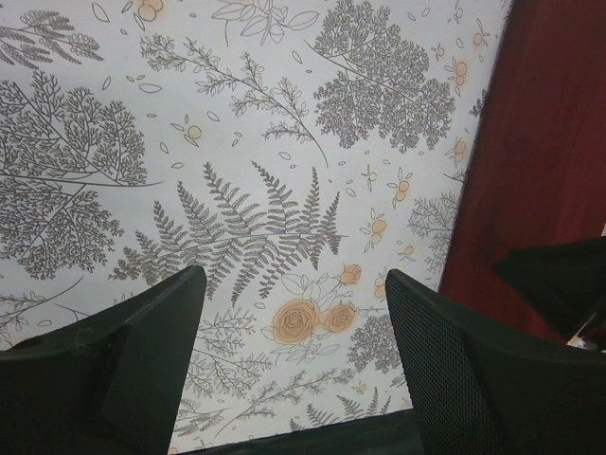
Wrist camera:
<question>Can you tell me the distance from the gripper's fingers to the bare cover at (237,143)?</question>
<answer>109mm</answer>
